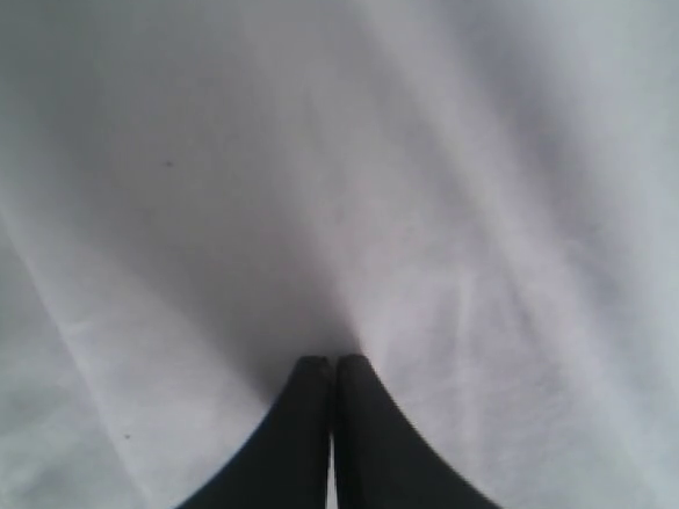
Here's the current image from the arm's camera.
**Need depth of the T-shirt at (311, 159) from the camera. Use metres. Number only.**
0.114

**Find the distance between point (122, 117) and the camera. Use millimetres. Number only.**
108

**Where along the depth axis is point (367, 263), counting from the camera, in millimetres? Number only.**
116

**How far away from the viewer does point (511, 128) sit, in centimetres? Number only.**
11.1

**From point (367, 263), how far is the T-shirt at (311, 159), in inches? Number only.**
0.9

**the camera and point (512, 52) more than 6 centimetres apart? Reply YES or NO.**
YES

